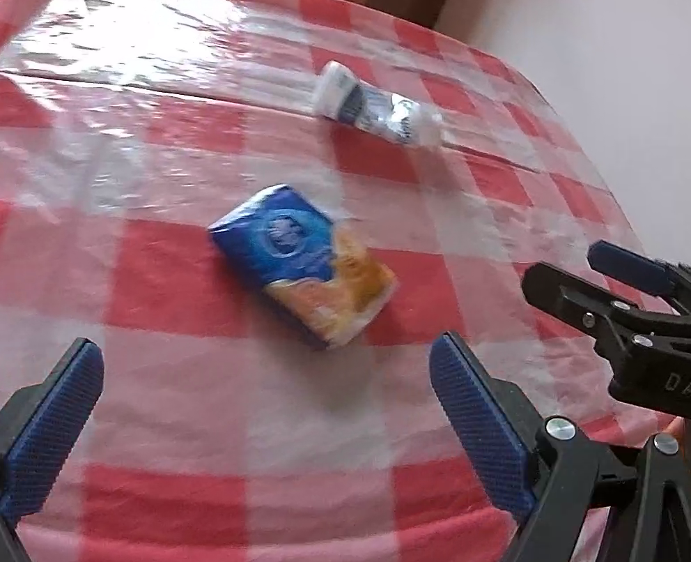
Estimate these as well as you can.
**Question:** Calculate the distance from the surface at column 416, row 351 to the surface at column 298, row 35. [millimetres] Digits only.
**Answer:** 298

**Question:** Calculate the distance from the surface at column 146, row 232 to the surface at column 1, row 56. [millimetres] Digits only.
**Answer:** 197

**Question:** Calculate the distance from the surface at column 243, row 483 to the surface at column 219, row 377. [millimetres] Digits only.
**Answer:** 42

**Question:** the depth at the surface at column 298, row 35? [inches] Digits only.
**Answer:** 13.3

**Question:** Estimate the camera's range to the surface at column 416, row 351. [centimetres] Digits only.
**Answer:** 19.8

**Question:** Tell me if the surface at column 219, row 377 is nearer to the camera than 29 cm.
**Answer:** Yes.

